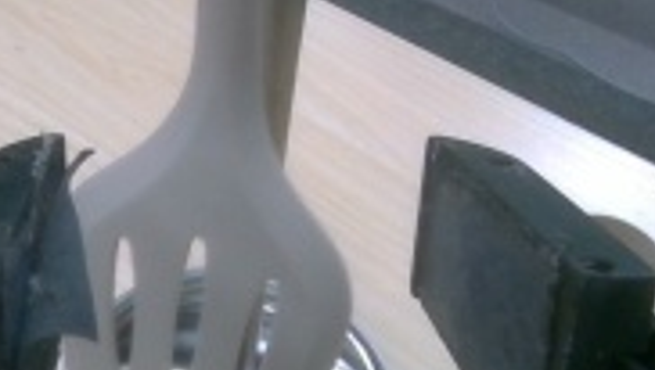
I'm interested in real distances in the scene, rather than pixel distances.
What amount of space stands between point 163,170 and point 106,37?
0.379 meters

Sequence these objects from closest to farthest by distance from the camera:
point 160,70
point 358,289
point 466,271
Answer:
point 466,271
point 358,289
point 160,70

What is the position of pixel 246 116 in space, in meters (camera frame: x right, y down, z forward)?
(-0.019, -0.015, 0.176)

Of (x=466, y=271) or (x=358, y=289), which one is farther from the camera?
(x=358, y=289)

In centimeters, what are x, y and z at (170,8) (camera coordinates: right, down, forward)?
(-11.6, -13.1, 56.5)

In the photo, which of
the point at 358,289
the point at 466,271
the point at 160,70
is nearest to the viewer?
the point at 466,271

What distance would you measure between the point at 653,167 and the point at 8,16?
43.6 cm

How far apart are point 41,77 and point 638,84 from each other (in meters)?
1.922

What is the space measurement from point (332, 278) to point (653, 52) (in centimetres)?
226.8

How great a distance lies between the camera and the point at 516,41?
87.04 inches

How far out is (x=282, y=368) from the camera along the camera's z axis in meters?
0.202

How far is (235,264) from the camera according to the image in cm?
19.1

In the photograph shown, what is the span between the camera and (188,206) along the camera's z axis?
0.607ft

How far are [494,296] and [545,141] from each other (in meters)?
0.450

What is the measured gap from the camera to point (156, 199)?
184mm

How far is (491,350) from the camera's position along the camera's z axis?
3.65 inches

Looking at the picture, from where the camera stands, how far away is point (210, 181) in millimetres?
182

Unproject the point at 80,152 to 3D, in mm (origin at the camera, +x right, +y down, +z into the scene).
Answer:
(-143, -18, 438)

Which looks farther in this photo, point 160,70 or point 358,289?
point 160,70

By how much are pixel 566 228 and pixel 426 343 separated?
315 millimetres

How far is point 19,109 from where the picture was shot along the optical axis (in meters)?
0.460

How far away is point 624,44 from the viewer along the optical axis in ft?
7.442
